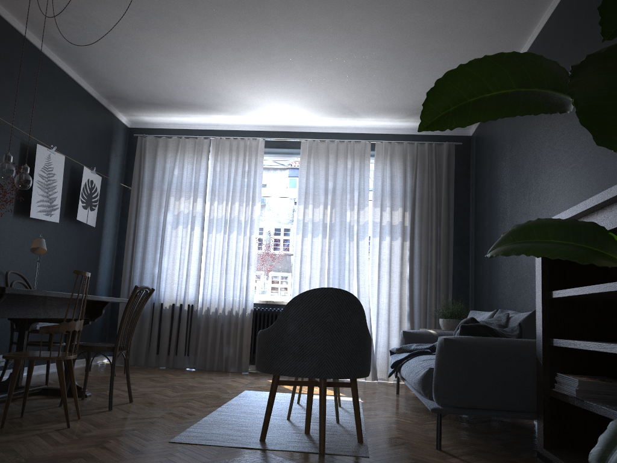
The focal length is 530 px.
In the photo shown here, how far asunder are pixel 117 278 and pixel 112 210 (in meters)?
0.84

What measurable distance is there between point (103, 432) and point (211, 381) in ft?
7.88

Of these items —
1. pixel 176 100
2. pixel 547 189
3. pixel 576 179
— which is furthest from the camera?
pixel 176 100

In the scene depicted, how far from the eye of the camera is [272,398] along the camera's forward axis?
282cm

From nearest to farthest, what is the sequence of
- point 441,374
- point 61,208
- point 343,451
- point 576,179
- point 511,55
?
1. point 511,55
2. point 343,451
3. point 441,374
4. point 576,179
5. point 61,208

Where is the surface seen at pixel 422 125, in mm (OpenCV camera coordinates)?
(215, -215, 1007)

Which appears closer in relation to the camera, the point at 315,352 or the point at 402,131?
the point at 315,352

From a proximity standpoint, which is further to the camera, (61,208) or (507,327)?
(61,208)

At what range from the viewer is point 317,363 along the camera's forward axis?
8.79ft

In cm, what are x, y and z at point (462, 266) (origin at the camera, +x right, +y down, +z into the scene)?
(180, 31, 626)

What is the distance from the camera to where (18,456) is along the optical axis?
2288 millimetres

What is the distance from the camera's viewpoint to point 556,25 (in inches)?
150

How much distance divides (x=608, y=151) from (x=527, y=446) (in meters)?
1.71

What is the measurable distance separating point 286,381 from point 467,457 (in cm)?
100

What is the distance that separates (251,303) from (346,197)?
5.46 ft

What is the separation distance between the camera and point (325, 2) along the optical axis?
4.01 m

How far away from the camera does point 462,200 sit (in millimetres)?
6376

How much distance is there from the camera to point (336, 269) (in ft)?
20.3

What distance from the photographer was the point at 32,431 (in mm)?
2757

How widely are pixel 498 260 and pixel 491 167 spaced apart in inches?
40.1

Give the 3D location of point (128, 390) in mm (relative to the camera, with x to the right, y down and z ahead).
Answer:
(-1260, 1052, 3742)

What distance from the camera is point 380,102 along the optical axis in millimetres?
5785

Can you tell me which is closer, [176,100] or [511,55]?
[511,55]
